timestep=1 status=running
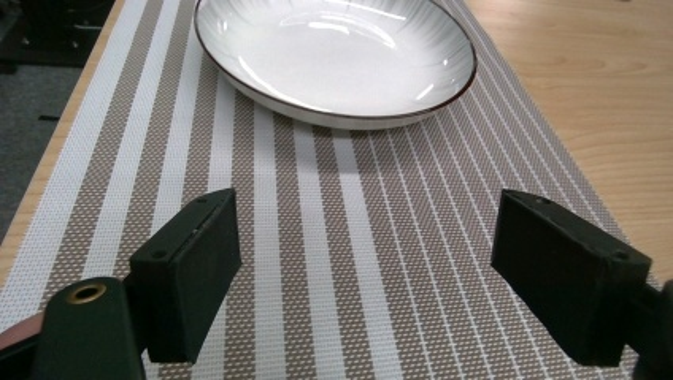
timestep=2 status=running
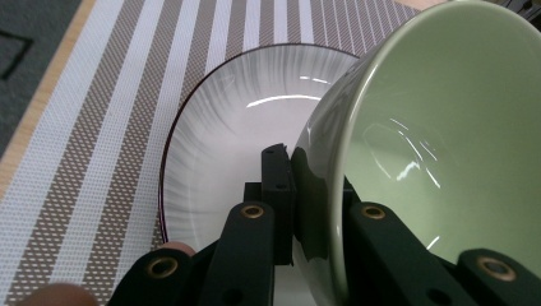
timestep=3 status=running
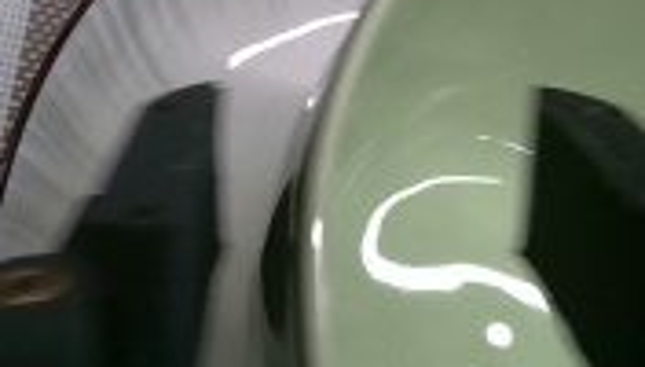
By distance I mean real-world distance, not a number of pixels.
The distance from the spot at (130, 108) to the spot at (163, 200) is 6 cm.
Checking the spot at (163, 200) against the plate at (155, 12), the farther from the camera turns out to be the plate at (155, 12).
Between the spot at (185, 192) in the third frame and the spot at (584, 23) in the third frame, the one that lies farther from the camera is the spot at (584, 23) in the third frame.
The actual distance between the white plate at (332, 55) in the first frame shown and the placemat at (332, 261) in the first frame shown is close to 16 cm.
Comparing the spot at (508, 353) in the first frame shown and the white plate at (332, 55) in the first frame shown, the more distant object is the white plate at (332, 55) in the first frame shown.
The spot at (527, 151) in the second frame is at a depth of 14 cm.
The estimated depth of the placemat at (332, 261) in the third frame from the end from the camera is 16 cm.
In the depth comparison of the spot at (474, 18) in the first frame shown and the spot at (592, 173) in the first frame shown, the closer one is the spot at (592, 173) in the first frame shown.
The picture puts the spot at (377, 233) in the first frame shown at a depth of 17 cm.
